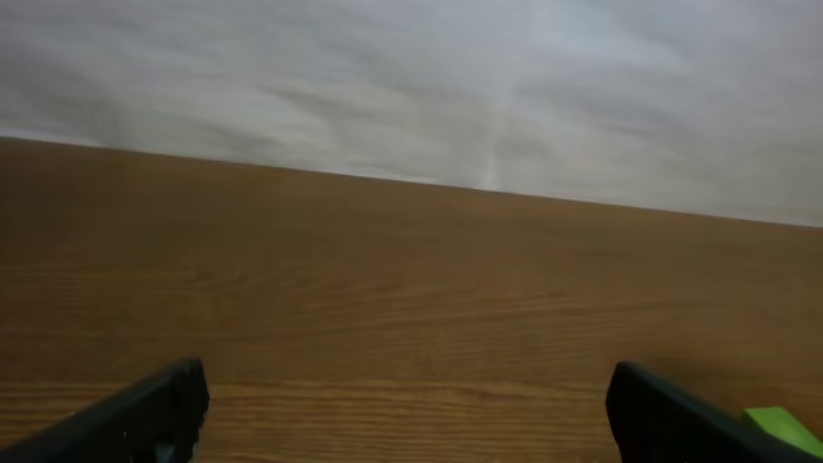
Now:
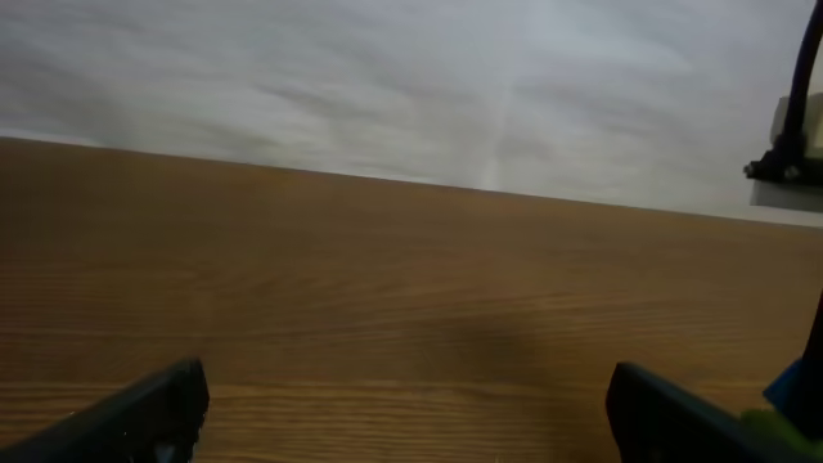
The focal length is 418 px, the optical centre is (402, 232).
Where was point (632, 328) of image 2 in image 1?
[632, 328]
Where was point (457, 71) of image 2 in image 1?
[457, 71]
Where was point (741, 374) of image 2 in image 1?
[742, 375]
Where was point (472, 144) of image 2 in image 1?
[472, 144]
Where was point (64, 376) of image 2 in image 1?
[64, 376]
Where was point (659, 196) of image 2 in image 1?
[659, 196]
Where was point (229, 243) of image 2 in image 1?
[229, 243]
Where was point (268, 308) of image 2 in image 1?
[268, 308]
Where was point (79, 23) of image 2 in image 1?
[79, 24]
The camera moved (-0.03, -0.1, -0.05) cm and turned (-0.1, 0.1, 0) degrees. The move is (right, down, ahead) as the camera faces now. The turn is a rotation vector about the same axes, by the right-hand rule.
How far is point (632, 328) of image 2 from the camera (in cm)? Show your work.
In image 1: (632, 328)
Lens distortion: small
Without the rotation = (632, 328) rotated by (0.1, -0.1, 0) degrees = (631, 327)
Parallax in x = 631 − 632 = -1 px, too small to triangulate
Estimated depth ≈ 42.9 cm
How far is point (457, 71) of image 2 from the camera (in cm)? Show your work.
In image 1: (457, 71)
Lens distortion: small
Without the rotation = (457, 71) rotated by (0.1, -0.1, 0) degrees = (456, 70)
Parallax in x = 456 − 457 = -1 px, too small to triangulate
Estimated depth ≈ 58.6 cm
